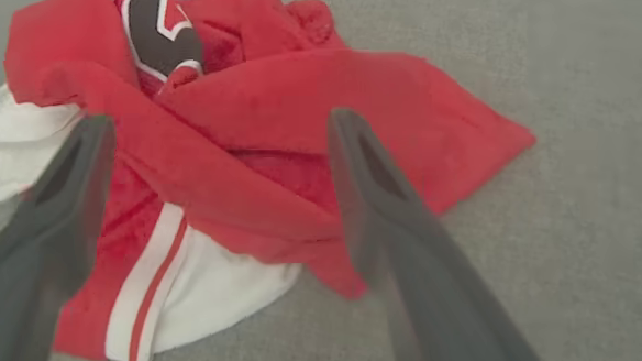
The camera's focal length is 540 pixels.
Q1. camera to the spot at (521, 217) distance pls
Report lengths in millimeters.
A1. 241mm

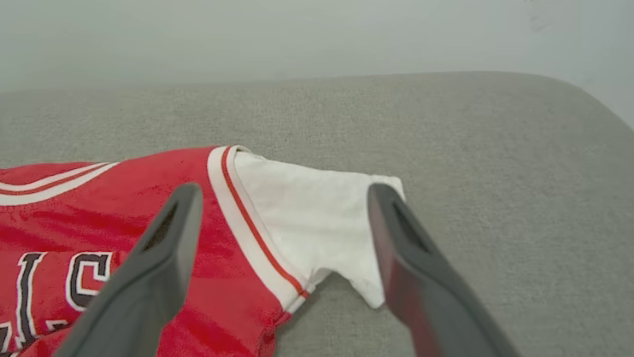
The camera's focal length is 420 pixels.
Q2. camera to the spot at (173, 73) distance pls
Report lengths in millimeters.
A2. 608mm

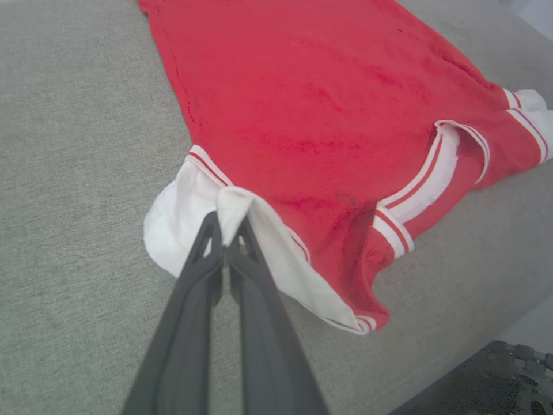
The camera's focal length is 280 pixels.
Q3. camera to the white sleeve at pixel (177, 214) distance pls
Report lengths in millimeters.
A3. 160mm

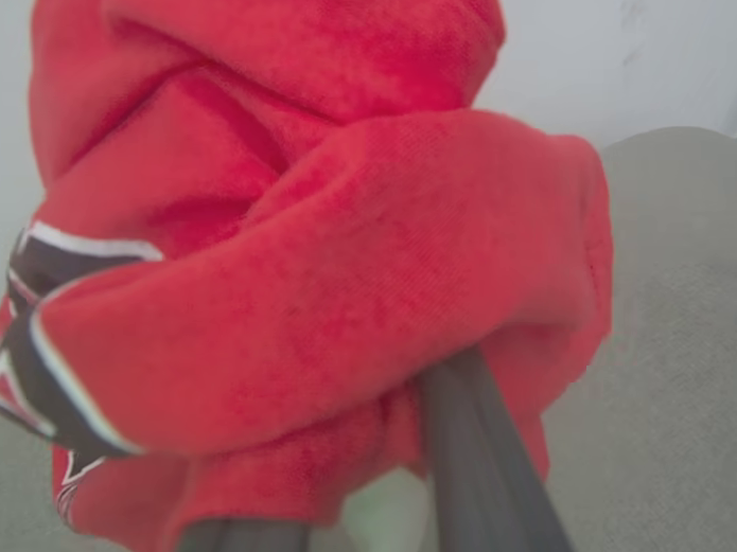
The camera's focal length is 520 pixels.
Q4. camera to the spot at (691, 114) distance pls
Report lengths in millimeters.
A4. 880mm

